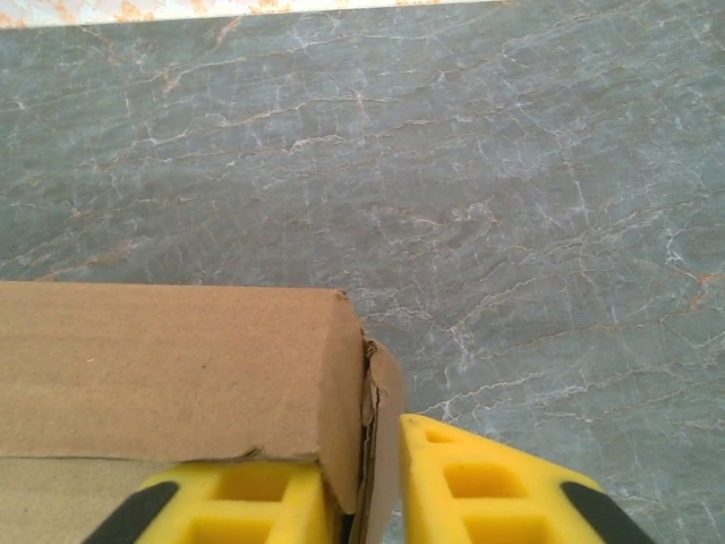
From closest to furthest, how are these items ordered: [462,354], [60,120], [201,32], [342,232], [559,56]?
[462,354] → [342,232] → [559,56] → [60,120] → [201,32]

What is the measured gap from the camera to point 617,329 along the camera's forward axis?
256 mm

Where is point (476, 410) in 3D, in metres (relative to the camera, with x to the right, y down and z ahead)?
(0.061, 0.079, 0.246)

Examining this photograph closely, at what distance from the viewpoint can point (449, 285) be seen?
0.278m

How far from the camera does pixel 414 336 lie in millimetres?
267

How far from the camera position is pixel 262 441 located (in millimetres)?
69

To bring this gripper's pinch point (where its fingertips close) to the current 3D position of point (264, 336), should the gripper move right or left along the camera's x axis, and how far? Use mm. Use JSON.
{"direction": "left", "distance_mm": 19}

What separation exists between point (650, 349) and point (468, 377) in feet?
0.343

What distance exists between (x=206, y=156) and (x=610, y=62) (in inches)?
12.62

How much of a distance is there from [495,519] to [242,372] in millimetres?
45

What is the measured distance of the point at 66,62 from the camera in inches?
15.96

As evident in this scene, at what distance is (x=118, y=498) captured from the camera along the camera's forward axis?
0.072 meters

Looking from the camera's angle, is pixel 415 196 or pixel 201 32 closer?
pixel 415 196

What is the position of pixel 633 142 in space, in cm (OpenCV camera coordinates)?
(18.7, -8.8, 30.8)

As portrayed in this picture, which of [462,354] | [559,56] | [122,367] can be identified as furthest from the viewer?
[559,56]

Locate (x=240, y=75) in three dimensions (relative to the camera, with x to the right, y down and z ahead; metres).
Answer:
(-0.108, -0.164, 0.375)

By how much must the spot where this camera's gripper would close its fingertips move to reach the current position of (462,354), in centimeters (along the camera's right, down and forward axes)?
(5.6, 1.5, 16.6)

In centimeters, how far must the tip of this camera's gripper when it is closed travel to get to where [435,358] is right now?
17.2

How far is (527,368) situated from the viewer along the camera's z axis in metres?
0.252

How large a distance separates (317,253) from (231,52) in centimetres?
22.0

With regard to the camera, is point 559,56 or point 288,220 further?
point 559,56

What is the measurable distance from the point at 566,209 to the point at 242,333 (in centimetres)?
26.5

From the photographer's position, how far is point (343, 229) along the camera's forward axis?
0.302 m

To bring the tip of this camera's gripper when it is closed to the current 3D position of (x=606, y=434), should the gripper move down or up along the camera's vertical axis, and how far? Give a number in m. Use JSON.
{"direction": "down", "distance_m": 0.054}

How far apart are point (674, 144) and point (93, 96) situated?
46.3cm

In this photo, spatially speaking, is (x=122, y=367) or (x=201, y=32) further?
(x=201, y=32)

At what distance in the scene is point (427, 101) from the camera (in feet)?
1.121
